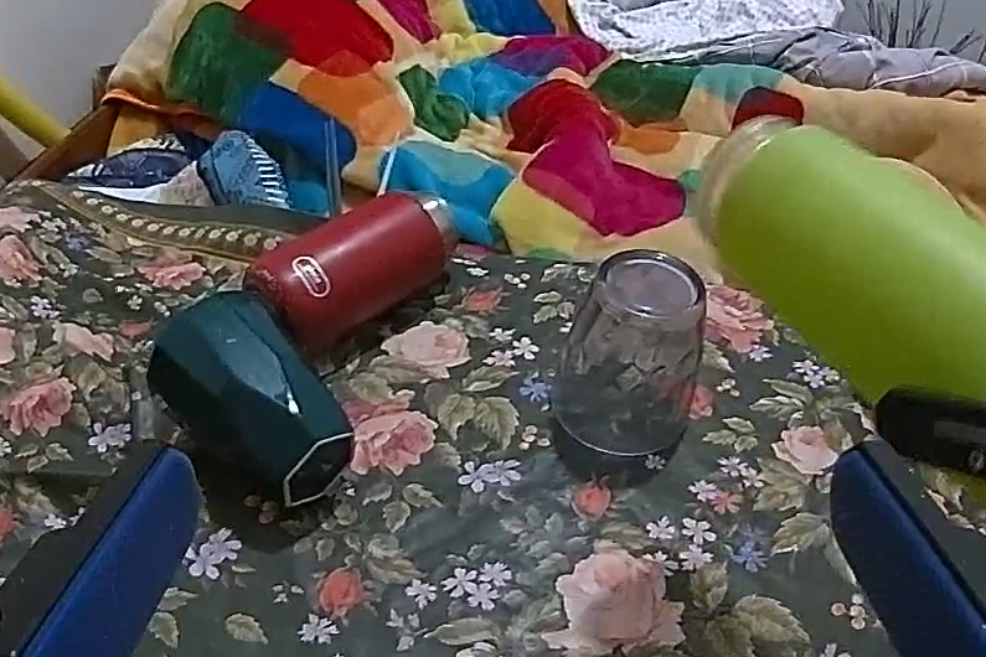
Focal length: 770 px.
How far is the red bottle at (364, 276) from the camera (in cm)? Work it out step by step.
Physical span: about 6.0 cm
Endpoints: (329, 219), (385, 311)
Span in the image = sqrt((385 - 329)^2 + (311 - 219)^2) = 108 px
Distance = focal length * physical span / span in the image = 770 * 6.0 / 108 = 42.8 cm
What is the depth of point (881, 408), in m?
0.182
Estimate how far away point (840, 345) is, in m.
0.206
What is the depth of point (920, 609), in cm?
8.0
